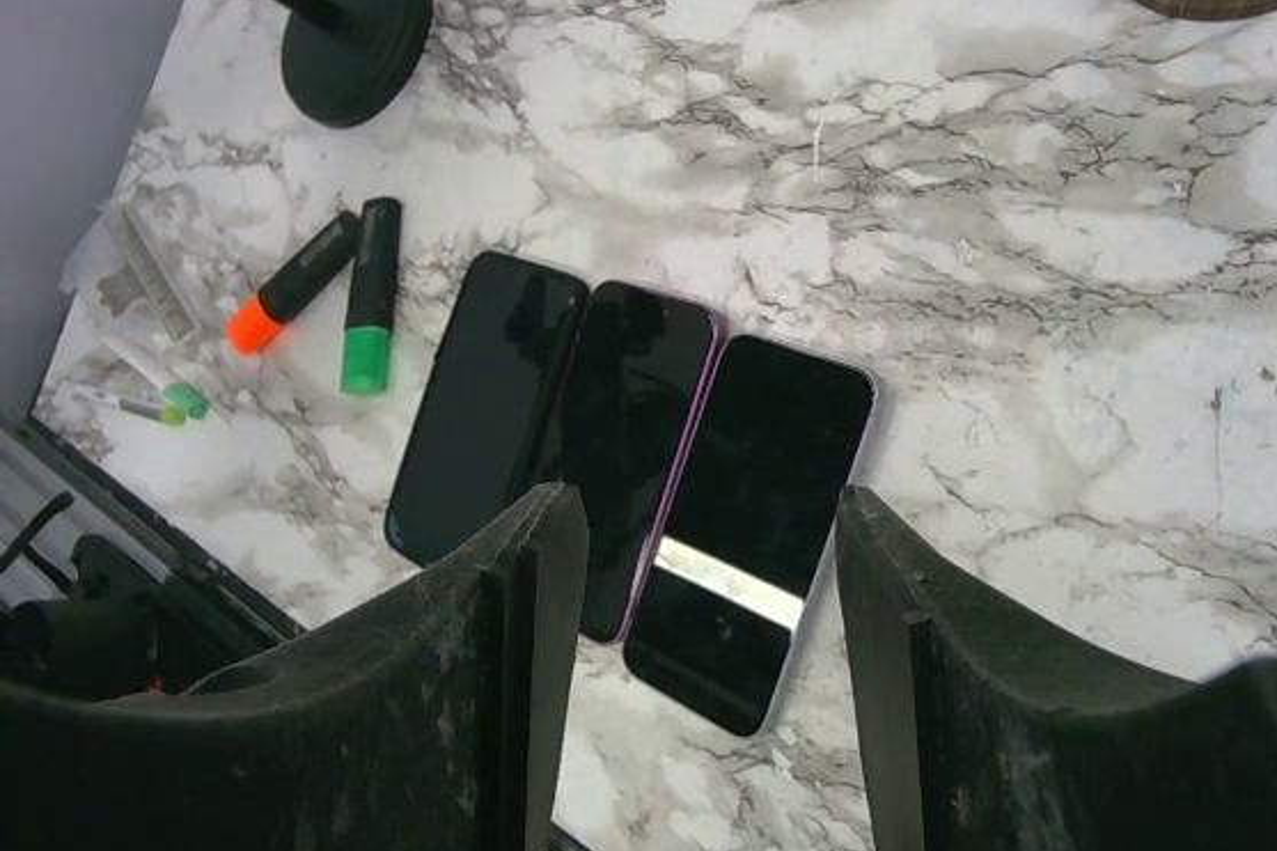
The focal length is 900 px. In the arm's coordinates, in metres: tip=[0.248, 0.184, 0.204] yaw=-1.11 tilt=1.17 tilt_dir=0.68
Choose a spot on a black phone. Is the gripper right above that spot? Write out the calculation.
Black phone: at (629, 400)
Going straight down, the gripper lands at: (981, 560)
Gap right in the image ≈ -0.139 m
Gap up in the image ≈ 0.072 m
Image right, in the arm's axes = (cos(yaw), sin(yaw)) = (cos(-1.11), sin(-1.11)) = (0.445, -0.896)
Image up, in the arm's axes = (-sin(yaw), cos(yaw)) = (0.896, 0.445)
Move = gap right × image right + gap up × image up = -0.139 × (0.445, -0.896) + 0.072 × (0.896, 0.445) = (0.003, 0.157) m
New position = tip + move = (0.248, 0.184) + (0.003, 0.157) = (0.251, 0.341) m
Distance to move = √(0.003² + 0.157²) = 0.157 m
Lined up (within 0.02 m)? 0.157 ≥ 0.02, so no
